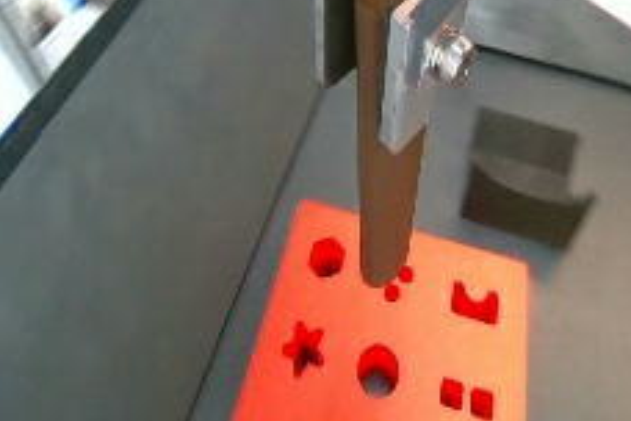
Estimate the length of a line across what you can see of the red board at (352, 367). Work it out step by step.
Physical size ~ 23.3 cm
Opposite edges: (250, 366), (524, 371)
Size in pixels = sqrt((524 - 250)**2 + (371 - 366)**2) = 274 px
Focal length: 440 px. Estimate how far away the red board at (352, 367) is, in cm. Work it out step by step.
Distance from the camera = focal length * physical size / size in pixels = 440 * 23.3 / 274 = 37.4 cm
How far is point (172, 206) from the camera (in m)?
0.418
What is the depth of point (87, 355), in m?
0.346
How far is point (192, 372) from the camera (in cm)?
40.6
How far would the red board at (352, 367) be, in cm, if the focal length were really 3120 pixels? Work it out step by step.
Distance from the camera = focal length * physical size / size in pixels = 3120 * 23.3 / 274 = 265.3 cm
